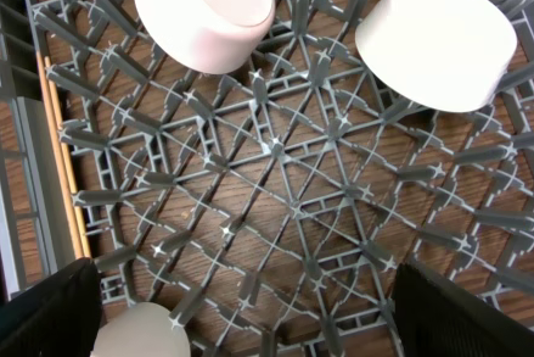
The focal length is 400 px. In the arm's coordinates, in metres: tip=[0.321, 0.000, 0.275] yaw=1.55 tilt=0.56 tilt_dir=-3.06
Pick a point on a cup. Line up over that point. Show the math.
Cup: at (436, 34)
Where the gripper would land: (267, 210)
Gap right in the picture ≈ 0.119 m
Gap up in the picture ≈ 0.127 m
Picture right, in the arm's axes = (cos(yaw), sin(yaw)) = (cos(1.55), sin(1.55)) = (0.021, 1.000)
Picture up, in the arm's axes = (-sin(yaw), cos(yaw)) = (-1.000, 0.021)
Move = gap right × picture right + gap up × picture up = 0.119 × (0.021, 1.000) + 0.127 × (-1.000, 0.021) = (-0.125, 0.122) m
Target = tip + move = (0.321, 0.000) + (-0.125, 0.122) = (0.196, 0.122) m
Distance to move = √((-0.125)² + 0.122²) = 0.175 m
Already lined up (within 0.02 m)? 0.175 ≥ 0.02, so no
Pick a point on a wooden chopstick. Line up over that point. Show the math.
Wooden chopstick: at (60, 157)
Where the gripper would land: (267, 210)
Gap right in the picture ≈ -0.195 m
Gap up in the picture ≈ 0.048 m
Picture right, in the arm's axes = (cos(yaw), sin(yaw)) = (cos(1.55), sin(1.55)) = (0.021, 1.000)
Picture up, in the arm's axes = (-sin(yaw), cos(yaw)) = (-1.000, 0.021)
Move = gap right × picture right + gap up × picture up = -0.195 × (0.021, 1.000) + 0.048 × (-1.000, 0.021) = (-0.052, -0.194) m
Target = tip + move = (0.321, 0.000) + (-0.052, -0.194) = (0.269, -0.194) m
Distance to move = √((-0.052)² + (-0.194)²) = 0.201 m
Already lined up (within 0.02 m)? 0.201 ≥ 0.02, so no
